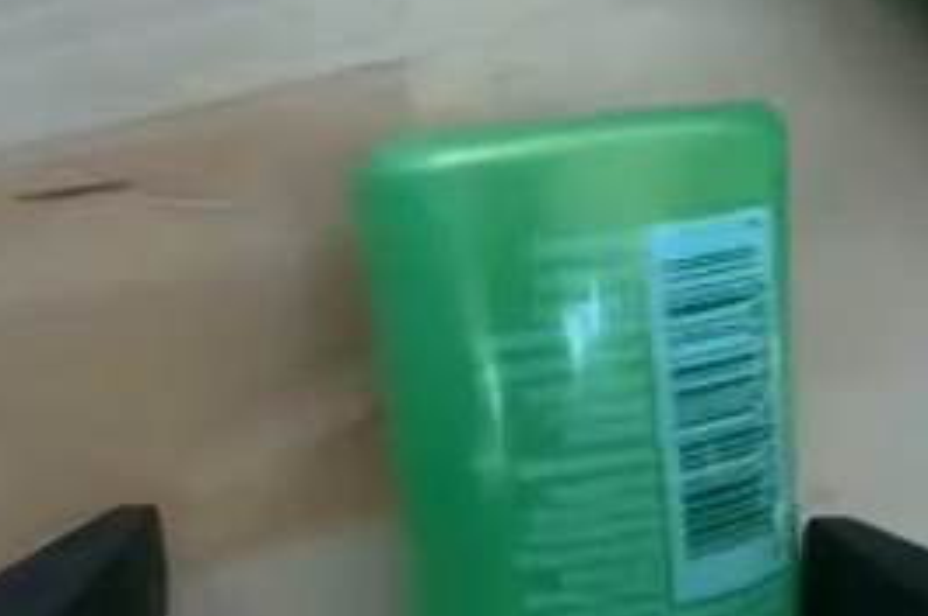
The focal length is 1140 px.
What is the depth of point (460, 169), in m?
0.090
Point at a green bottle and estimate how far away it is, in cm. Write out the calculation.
Location: (569, 239)
Opposite edges: (412, 550), (794, 540)
Apparent size = sqrt((794 - 412)**2 + (550 - 540)**2) = 382 px
True size ~ 3.2 cm
Distance = focal length * true size / apparent size = 1140 * 3.2 / 382 = 9.5 cm
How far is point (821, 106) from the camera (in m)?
0.119
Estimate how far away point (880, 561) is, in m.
0.094
